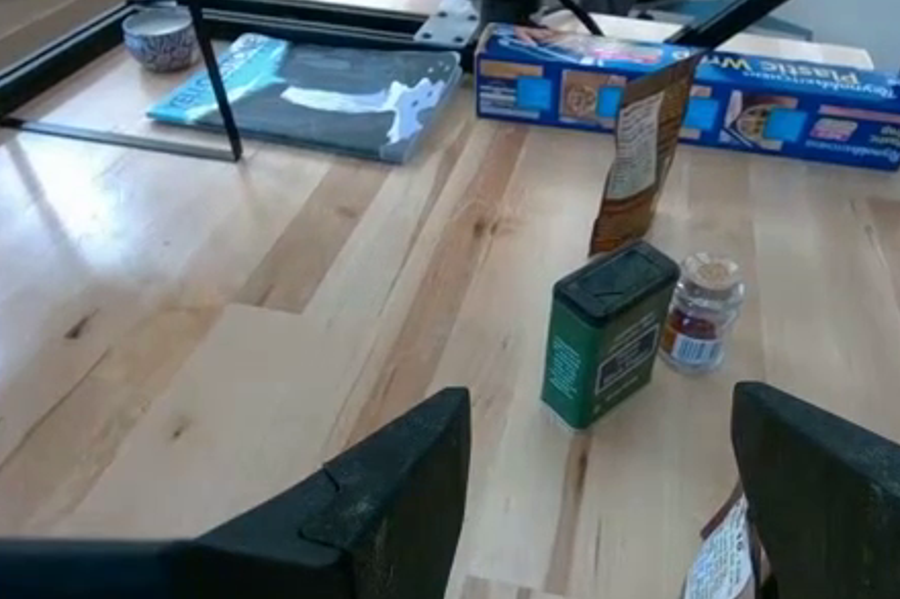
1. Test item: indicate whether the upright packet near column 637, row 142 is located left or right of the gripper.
right
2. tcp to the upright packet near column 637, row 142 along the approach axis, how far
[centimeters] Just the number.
29.8
